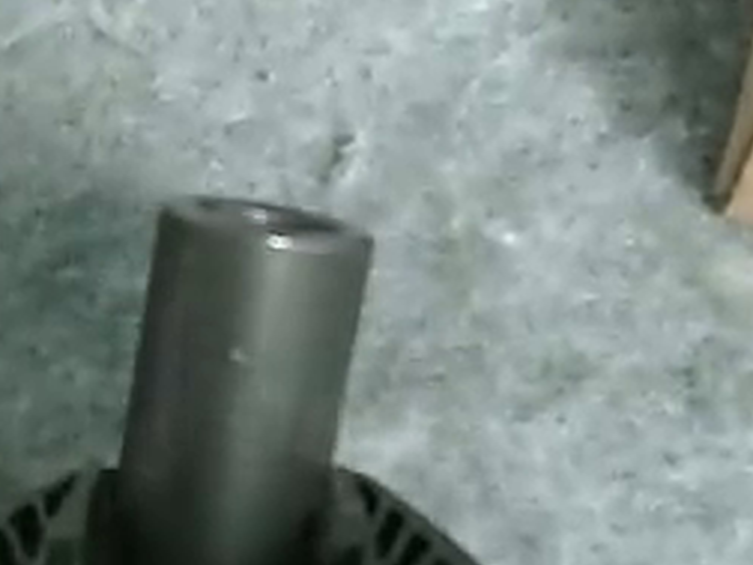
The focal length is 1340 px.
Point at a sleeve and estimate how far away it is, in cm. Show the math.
Position in the image: (246, 363)
Opposite edges: (129, 403), (336, 438)
Size in the image = sqrt((336 - 129)^2 + (438 - 403)^2) = 210 px
Actual size ≈ 2.0 cm
Depth = focal length * actual size / size in the image = 1340 * 2.0 / 210 = 12.8 cm
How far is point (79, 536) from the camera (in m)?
0.12
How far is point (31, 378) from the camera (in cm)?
17.8
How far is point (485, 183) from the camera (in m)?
0.18
